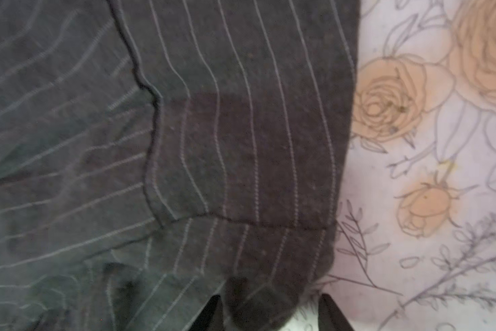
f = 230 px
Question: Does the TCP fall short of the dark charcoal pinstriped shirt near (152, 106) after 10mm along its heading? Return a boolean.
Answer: true

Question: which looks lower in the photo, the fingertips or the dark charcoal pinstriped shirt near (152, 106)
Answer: the fingertips

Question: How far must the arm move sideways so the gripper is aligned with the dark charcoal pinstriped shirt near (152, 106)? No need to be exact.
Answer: left: 4cm

